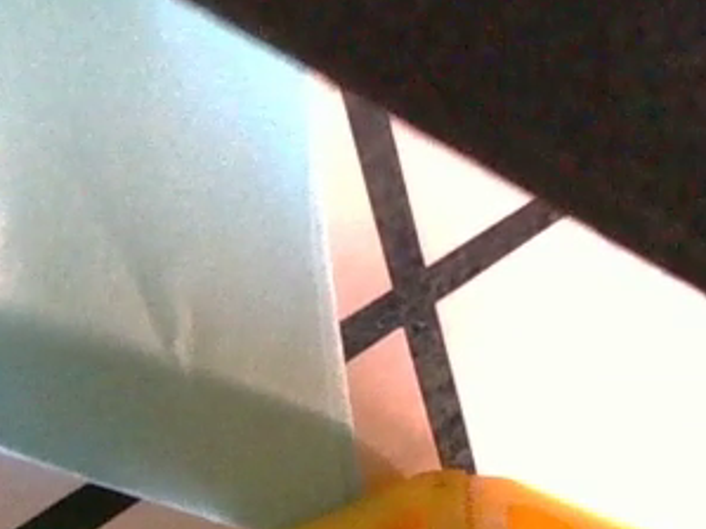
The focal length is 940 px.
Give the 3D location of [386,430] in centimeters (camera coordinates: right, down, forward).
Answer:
(0.3, 1.5, 8.8)

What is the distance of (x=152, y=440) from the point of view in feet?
0.241

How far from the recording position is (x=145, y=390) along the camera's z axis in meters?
0.072

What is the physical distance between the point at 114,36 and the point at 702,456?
0.099m

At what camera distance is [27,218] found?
0.063m

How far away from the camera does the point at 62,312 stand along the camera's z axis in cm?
6.6

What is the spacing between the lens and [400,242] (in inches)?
3.27

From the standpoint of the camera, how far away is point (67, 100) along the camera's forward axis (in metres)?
0.062

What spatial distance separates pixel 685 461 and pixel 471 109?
109mm

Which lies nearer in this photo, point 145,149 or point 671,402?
point 145,149

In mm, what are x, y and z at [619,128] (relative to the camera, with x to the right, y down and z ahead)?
(8, -4, 27)

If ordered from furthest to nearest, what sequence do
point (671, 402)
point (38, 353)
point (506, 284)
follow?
1. point (671, 402)
2. point (506, 284)
3. point (38, 353)

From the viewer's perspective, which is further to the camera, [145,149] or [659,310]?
[659,310]

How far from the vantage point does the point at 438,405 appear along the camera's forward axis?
92 millimetres

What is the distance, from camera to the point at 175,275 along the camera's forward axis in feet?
0.232

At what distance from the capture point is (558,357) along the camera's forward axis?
10.1 cm

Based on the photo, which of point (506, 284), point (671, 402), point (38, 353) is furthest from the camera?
point (671, 402)

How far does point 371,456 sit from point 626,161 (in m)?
0.064

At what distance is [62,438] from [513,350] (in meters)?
0.046

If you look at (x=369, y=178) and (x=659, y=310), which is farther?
(x=659, y=310)

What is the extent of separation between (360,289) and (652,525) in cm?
6.5

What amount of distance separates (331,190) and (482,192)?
0.017 metres

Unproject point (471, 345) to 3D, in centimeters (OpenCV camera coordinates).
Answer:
(1.2, 0.8, 9.2)
